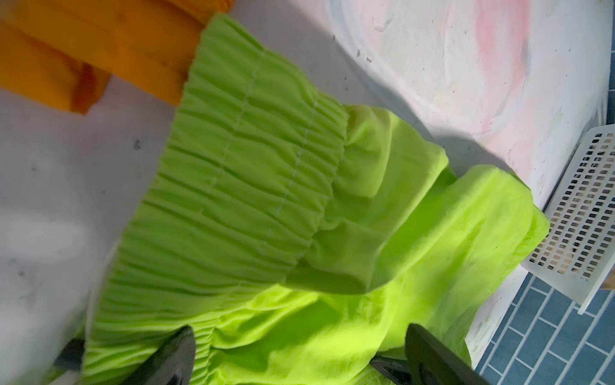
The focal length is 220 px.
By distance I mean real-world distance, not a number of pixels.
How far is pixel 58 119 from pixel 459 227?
28.4 centimetres

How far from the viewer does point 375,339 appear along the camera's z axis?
17.1 cm

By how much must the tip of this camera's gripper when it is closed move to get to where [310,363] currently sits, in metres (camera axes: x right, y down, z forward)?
(0.008, 0.045, 0.047)

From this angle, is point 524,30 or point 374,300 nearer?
point 374,300

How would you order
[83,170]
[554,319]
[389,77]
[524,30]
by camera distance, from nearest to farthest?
[83,170] < [389,77] < [524,30] < [554,319]

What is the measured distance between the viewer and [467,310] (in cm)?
31.8

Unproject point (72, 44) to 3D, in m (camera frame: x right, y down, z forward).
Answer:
(-0.061, -0.041, 0.058)

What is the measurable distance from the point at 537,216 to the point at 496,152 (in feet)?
0.47

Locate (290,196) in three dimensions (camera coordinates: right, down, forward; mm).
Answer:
(-4, -4, 89)

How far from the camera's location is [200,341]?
0.10 m

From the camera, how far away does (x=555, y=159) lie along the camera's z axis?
0.40 metres

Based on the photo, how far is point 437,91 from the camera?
166mm

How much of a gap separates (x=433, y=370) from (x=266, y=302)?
8.0cm

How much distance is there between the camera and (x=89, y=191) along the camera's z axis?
0.262 ft

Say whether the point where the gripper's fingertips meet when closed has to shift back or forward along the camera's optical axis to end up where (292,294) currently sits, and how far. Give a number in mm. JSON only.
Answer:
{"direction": "forward", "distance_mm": 35}

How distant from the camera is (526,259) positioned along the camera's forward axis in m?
0.44

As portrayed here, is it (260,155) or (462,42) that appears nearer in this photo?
(260,155)

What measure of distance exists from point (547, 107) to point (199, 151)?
450mm

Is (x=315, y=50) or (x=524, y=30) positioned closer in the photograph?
(x=315, y=50)

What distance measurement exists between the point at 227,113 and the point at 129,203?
0.05m

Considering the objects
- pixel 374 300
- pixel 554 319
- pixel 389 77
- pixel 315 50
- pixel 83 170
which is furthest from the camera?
pixel 554 319

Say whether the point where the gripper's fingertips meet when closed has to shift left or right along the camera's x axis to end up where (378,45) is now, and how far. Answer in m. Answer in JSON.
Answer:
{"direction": "right", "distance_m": 0.046}

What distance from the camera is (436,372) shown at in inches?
2.83

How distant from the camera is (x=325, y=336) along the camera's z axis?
0.14m

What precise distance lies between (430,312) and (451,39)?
0.25 metres

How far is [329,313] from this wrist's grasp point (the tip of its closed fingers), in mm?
54

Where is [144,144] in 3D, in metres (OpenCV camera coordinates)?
(-0.061, -0.022, 0.084)
